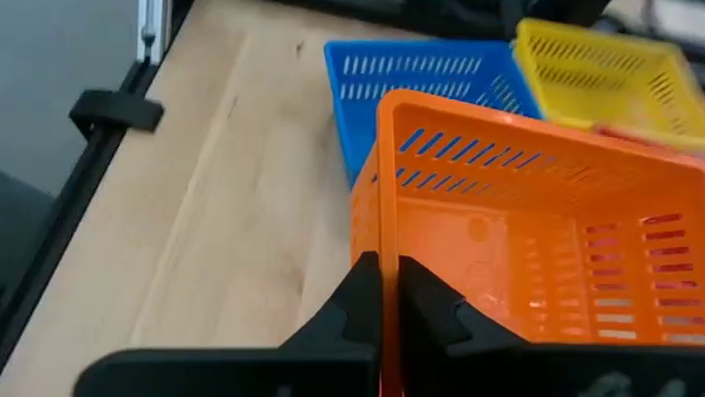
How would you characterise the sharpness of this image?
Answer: Somewhat soft and blurry.
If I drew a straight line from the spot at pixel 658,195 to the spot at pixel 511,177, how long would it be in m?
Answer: Around 0.067 m
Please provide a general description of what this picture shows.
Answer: A black gripper is positioned at the corner of an orange plastic basket, with blue and yellow baskets behind it on a light wooden surface.
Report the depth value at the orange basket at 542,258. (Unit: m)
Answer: Around 0.178 m
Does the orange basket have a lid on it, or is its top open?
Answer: The top of the orange basket is open, with no lid on it.
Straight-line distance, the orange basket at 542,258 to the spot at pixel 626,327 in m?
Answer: Around 0.044 m
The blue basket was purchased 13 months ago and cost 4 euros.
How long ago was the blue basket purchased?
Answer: The blue basket was purchased 13 months ago.
